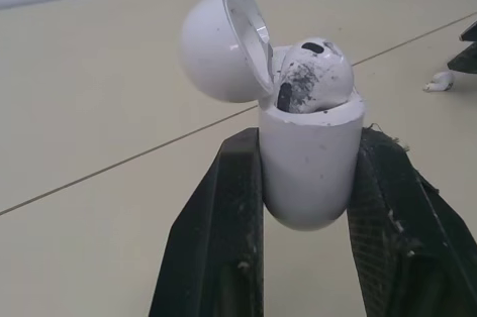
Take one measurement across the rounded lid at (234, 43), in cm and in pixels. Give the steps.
Actual size ≈ 1.8 cm
Edge pixels: (183, 66), (266, 29)
Apparent size = sqrt((266 - 183)^2 + (66 - 29)^2) = 91 px
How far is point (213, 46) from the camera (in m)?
0.067
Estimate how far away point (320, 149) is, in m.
0.070
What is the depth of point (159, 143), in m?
0.276
